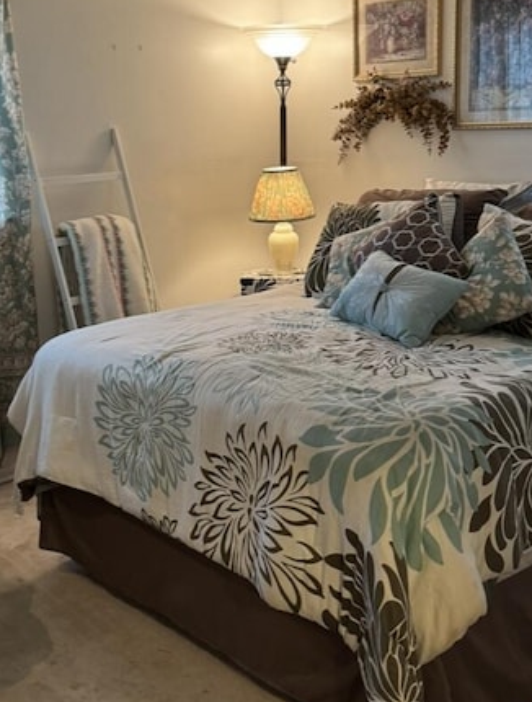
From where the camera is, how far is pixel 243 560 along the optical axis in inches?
91.1

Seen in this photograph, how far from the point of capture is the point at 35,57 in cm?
389

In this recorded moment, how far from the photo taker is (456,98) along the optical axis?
4138mm

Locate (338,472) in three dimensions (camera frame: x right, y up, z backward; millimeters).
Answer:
(163, -274, -2090)

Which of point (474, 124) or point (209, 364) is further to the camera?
point (474, 124)

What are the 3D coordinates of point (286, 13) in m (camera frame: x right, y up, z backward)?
(0.11, 1.80, -4.81)

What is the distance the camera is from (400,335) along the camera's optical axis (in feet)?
9.20

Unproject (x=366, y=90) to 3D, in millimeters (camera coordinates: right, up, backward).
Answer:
(493, 1284, -4459)

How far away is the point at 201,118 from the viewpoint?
459cm

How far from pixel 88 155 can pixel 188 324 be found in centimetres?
149

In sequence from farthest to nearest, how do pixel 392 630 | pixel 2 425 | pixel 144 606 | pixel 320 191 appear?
pixel 320 191 → pixel 2 425 → pixel 144 606 → pixel 392 630

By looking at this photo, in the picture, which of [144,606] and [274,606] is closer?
[274,606]

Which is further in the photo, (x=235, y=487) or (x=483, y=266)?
(x=483, y=266)

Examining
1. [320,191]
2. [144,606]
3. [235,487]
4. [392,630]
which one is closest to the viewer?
[392,630]

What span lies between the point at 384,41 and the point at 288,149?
0.84m

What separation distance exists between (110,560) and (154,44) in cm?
257

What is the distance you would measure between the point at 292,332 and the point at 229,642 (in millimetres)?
955

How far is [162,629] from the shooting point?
2716 millimetres

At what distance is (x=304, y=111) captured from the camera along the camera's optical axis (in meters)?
4.82

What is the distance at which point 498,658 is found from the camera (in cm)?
226

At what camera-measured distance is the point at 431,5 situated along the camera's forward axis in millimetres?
4111

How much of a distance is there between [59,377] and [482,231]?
1.47m

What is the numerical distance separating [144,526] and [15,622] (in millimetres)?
501
